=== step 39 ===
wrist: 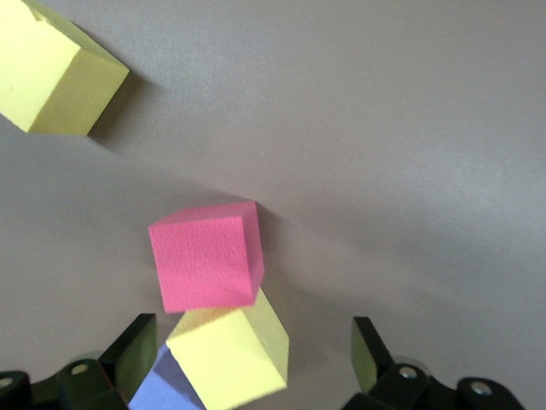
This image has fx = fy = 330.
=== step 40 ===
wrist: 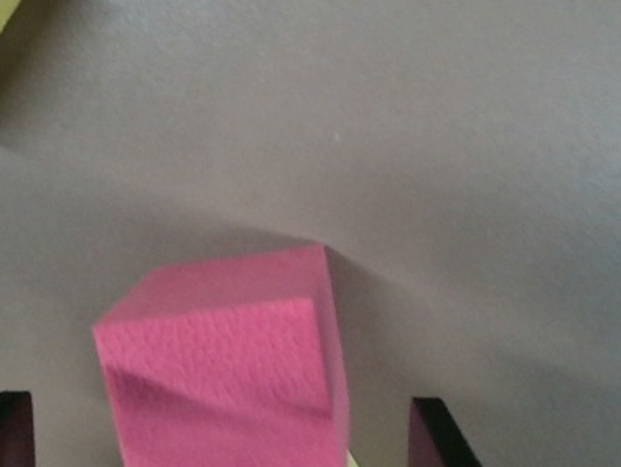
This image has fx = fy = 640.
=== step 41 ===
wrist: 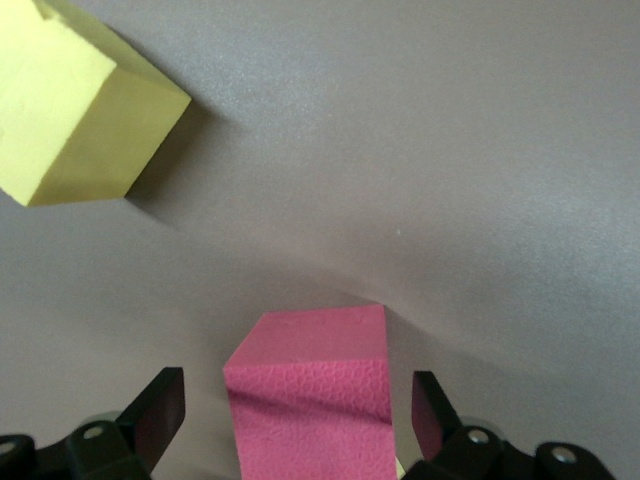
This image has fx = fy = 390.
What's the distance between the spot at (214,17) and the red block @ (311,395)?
Roughly 170 mm

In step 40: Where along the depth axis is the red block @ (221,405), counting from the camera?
Roughly 172 mm

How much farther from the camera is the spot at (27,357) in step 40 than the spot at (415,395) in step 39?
144 mm

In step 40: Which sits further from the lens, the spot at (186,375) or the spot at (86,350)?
The spot at (86,350)

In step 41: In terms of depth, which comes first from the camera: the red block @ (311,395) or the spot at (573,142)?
The red block @ (311,395)

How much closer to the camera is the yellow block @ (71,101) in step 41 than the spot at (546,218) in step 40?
85 mm

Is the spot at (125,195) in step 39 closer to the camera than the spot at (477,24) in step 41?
No

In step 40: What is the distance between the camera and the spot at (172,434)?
Roughly 175 mm

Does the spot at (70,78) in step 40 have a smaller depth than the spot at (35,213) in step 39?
Yes

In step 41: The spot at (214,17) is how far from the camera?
Roughly 177 mm

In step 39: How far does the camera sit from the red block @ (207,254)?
Roughly 207 mm

